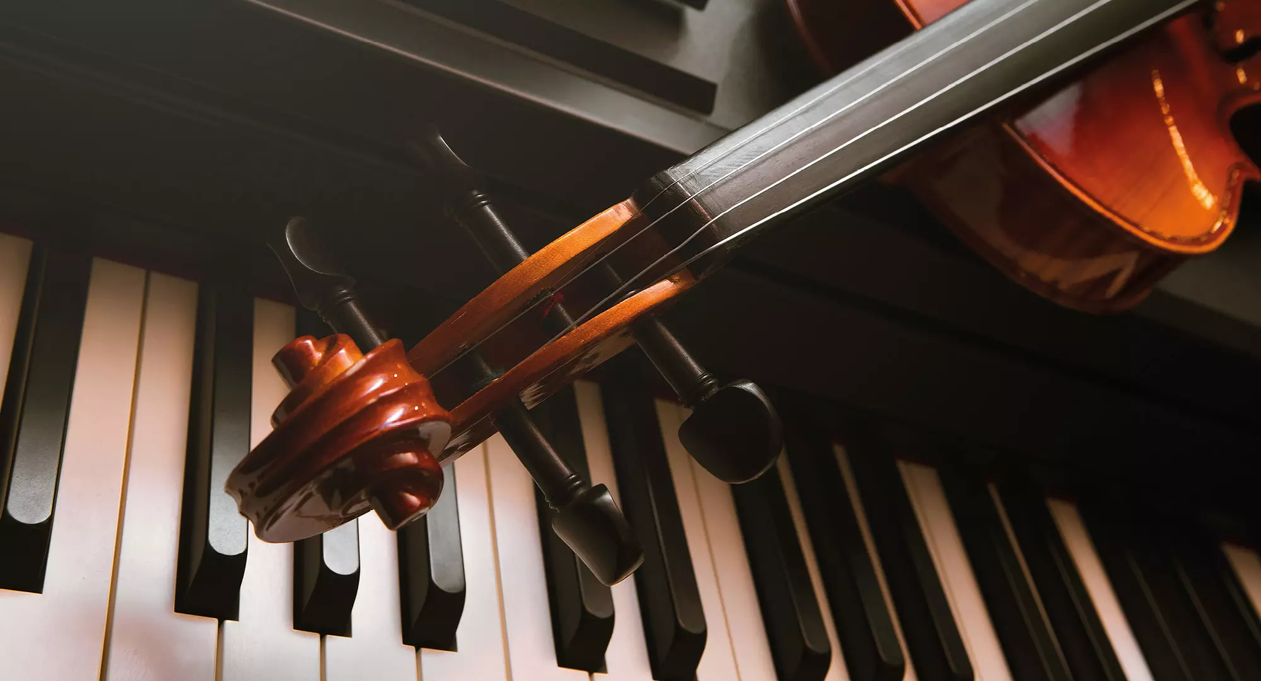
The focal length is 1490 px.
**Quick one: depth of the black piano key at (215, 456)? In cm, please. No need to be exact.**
35

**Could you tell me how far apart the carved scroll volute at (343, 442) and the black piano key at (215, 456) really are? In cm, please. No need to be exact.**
8

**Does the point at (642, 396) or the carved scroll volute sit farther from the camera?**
point at (642, 396)

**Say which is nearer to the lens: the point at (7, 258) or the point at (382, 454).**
point at (382, 454)

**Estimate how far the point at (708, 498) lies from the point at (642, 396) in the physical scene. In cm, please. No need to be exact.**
4

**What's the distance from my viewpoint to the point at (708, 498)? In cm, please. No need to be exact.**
45

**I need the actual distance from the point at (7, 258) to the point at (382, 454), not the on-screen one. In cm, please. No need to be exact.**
15

